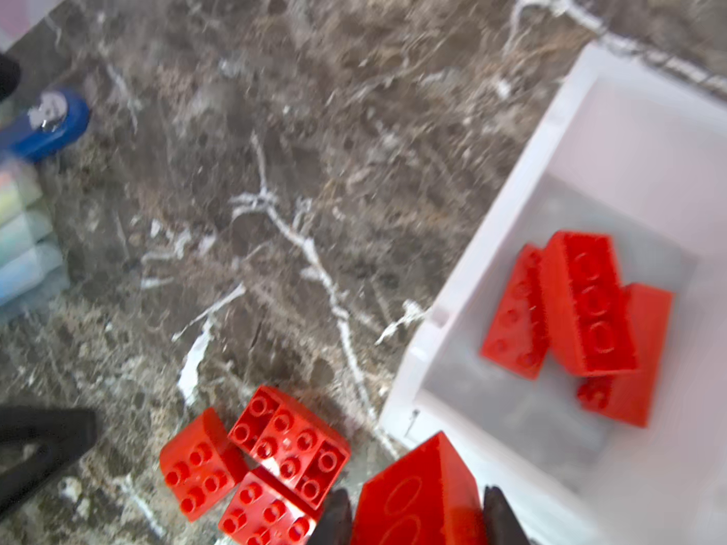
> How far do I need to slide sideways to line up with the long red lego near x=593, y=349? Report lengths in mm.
right by 80
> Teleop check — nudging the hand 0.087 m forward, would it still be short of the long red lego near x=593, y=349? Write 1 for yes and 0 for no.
0
